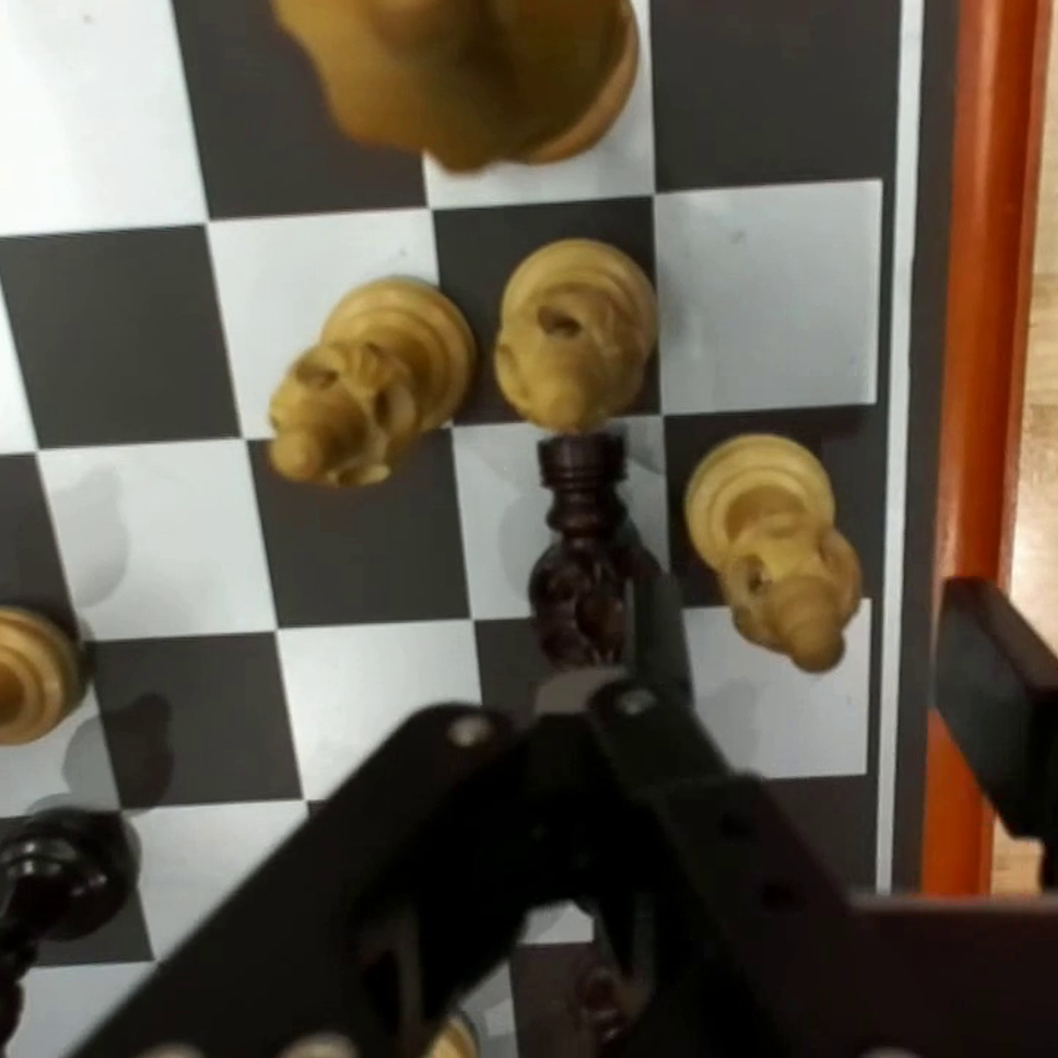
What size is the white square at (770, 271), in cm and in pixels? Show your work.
Actual size ≈ 4.0 cm
Edges: (767, 187), (776, 408)
Apparent size = √((776 − 767)² + (408 − 187)²) = 221 px
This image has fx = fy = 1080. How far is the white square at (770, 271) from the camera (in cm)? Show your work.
Distance from the camera = focal length × actual size ÷ apparent size = 1080 × 4.0 ÷ 221 = 19.5 cm
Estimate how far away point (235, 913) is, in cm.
9.0
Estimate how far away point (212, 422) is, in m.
0.206
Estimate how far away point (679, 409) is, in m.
0.204
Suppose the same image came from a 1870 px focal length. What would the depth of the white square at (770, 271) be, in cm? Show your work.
Distance from the camera = focal length × actual size ÷ apparent size = 1870 × 4.0 ÷ 221 = 33.8 cm
